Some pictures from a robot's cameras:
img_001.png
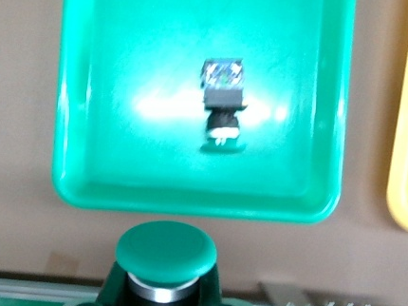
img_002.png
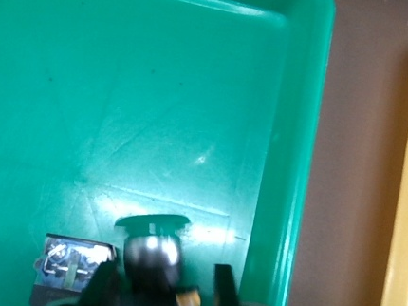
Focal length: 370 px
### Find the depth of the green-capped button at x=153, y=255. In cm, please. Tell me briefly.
16.6 centimeters from the camera.

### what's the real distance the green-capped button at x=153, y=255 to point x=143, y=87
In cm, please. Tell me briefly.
Just about 11.6 centimeters.

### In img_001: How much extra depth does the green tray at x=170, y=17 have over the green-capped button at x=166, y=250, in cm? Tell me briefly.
Close to 20.7 centimeters.

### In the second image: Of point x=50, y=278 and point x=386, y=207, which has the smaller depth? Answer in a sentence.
The closer one is point x=50, y=278.

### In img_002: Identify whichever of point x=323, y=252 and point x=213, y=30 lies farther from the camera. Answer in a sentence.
Point x=213, y=30 is further away.

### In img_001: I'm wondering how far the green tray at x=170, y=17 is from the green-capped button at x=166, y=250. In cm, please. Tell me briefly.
About 26.2 centimeters, straight-line.

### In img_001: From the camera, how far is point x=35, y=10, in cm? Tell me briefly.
Maybe 33.3 centimeters.

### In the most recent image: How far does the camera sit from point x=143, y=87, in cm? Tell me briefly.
About 23.8 centimeters.

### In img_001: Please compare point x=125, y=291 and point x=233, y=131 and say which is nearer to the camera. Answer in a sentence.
Point x=125, y=291 is closer to the camera.

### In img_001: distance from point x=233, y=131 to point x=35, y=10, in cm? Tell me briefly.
roughly 21.5 centimeters

